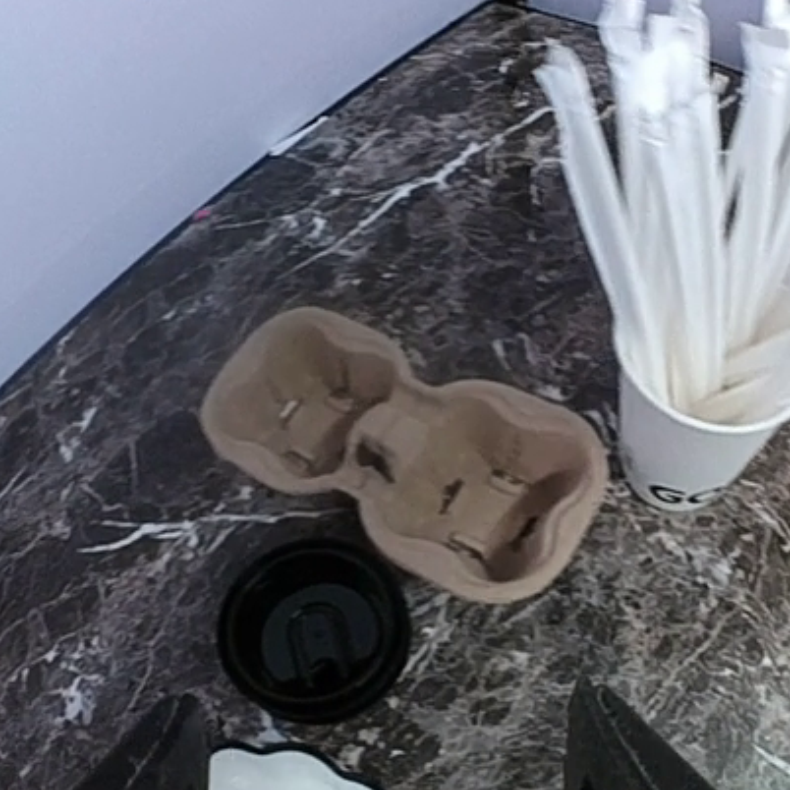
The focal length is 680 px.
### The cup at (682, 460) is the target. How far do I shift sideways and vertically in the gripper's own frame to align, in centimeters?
Right by 12.8cm and down by 5.4cm

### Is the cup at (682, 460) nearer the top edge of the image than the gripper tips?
Yes

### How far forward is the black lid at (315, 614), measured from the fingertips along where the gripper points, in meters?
0.177m

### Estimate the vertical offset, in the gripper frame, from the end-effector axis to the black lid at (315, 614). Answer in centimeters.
Down by 14.9cm

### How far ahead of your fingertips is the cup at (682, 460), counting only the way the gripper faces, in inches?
6.4in

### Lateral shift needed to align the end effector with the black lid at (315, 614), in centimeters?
Left by 3.1cm

